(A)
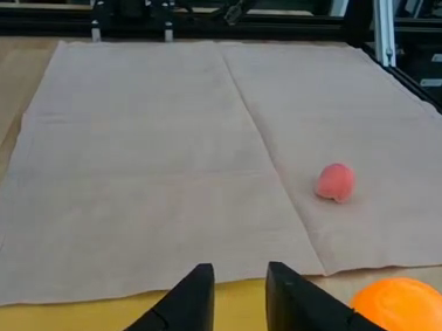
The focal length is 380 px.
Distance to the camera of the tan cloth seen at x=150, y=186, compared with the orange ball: farther.
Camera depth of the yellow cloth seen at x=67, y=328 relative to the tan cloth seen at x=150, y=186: closer.
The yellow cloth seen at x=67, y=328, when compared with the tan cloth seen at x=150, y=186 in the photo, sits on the left.
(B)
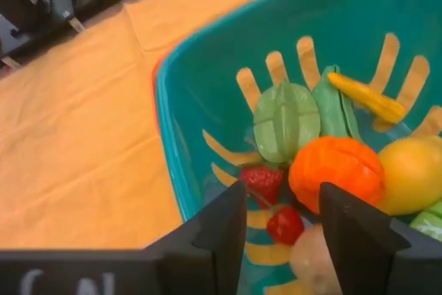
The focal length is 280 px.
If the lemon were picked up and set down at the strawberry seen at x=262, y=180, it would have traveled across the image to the left.
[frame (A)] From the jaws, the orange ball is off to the right as seen in the photo.
